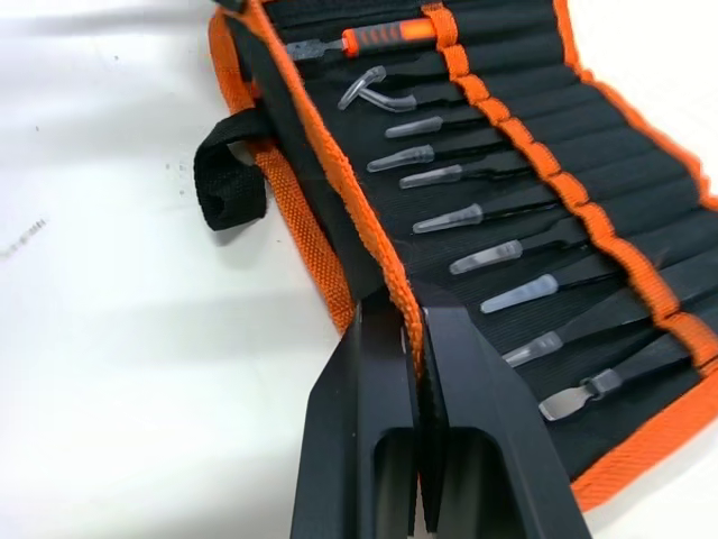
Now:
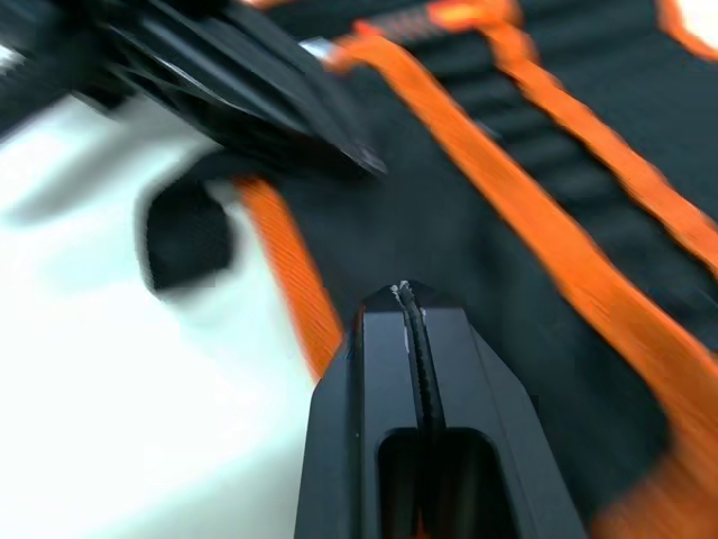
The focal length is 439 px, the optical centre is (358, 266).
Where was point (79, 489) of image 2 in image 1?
[106, 180]
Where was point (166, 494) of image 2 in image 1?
[159, 196]
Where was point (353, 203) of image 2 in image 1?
[333, 83]
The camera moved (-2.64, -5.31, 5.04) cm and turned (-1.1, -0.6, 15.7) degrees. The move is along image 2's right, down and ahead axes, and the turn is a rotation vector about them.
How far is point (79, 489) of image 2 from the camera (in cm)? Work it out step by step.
Match in image 1: (106, 180)
Lens distortion: small
With the camera's turn undone = (106, 180) rotated by (1.1, 0.6, -15.7) degrees = (97, 243)
Disparity in y = 243 - 489 = -246 px
Pixels from centre = 243 - 266 = -23 px
Depth = (focal length * move down - pixels from centre * move ahead) / disparity = (439 * (-5.31) - (-23) * 5.04) / (-246) = (-2331.09 - (-115.92)) / (-246) = -2215.17 / (-246) = 9.0 cm
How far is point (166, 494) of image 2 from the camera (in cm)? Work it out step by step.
Match in image 1: (159, 196)
Lens distortion: small
With the camera's turn undone = (159, 196) rotated by (1.1, 0.6, -15.7) degrees = (151, 244)
Disparity in y = 244 - 494 = -250 px
Pixels from centre = 244 - 266 = -22 px
Depth = (focal length * move down - pixels from centre * move ahead) / disparity = (439 * (-5.31) - (-22) * 5.04) / (-250) = (-2331.09 - (-110.88)) / (-250) = -2220.21 / (-250) = 8.9 cm
